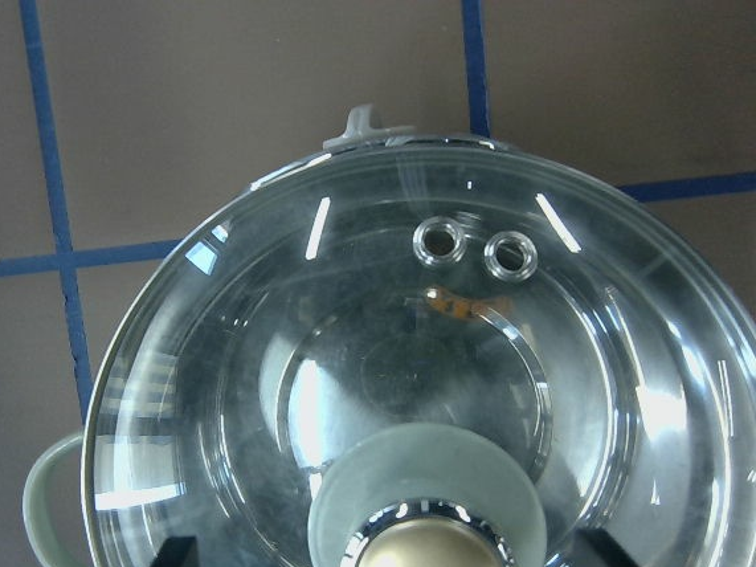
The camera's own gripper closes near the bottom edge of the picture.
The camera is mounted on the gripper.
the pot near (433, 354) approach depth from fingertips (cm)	14
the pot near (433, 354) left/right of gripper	right
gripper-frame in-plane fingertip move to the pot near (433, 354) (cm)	3 to the right, 3 up
